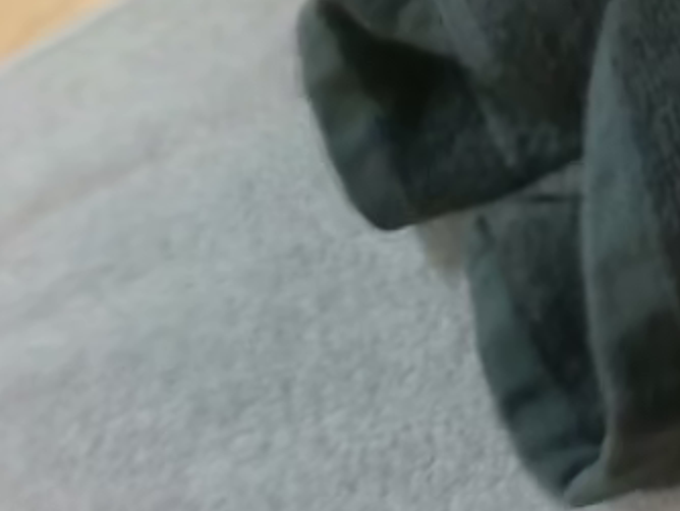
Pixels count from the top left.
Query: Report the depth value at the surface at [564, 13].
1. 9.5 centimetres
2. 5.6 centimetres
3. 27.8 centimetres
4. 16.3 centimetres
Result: 3
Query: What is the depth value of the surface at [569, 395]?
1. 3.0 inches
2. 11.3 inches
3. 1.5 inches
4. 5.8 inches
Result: 2
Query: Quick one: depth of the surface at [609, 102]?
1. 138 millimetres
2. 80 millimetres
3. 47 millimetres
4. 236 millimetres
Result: 4
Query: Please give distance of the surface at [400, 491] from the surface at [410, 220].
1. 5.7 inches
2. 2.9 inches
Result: 2
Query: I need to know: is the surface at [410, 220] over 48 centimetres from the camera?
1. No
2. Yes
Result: 1
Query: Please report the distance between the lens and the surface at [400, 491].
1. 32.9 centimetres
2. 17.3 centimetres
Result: 1
